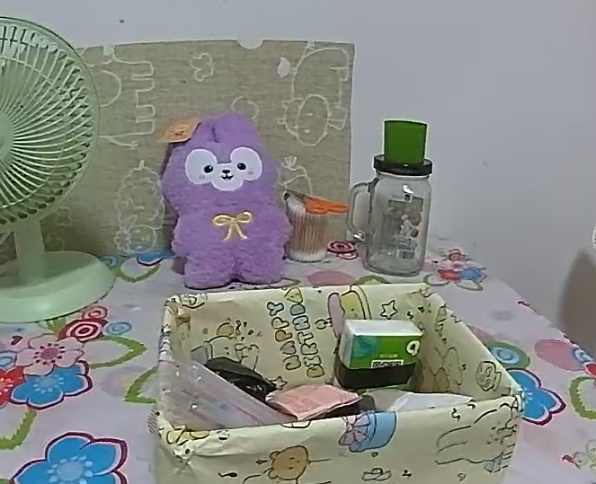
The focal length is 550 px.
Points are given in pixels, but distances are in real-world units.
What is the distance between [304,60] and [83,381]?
0.50 m

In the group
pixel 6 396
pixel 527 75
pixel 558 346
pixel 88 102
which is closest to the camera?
pixel 6 396

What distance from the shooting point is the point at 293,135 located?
2.455 feet

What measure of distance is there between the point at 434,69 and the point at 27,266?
1.991ft

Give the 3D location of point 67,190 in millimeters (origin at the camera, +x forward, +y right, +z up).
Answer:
(520, -227, 57)

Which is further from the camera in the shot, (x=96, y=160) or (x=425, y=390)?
(x=96, y=160)

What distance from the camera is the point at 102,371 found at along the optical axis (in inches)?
18.09

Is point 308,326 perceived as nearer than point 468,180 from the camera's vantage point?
Yes

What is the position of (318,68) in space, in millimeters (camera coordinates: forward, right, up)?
(727, 31, 236)

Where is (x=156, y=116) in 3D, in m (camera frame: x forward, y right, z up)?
(0.695, -0.179, 0.168)

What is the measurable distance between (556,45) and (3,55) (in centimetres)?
78.5

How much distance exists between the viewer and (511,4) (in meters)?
0.76

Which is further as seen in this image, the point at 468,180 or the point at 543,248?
the point at 543,248

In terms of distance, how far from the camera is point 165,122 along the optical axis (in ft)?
2.30

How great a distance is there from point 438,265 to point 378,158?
0.17 meters

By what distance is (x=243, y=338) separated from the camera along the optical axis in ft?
1.28

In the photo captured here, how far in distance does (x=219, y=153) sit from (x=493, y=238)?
0.48 meters

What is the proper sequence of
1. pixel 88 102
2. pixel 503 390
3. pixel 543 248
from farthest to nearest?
pixel 543 248
pixel 88 102
pixel 503 390

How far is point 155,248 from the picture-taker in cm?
74.9

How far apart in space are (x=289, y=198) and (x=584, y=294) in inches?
24.82

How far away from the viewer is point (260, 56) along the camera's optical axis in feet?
2.31

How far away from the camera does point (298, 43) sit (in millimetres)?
709

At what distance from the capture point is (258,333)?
1.280ft
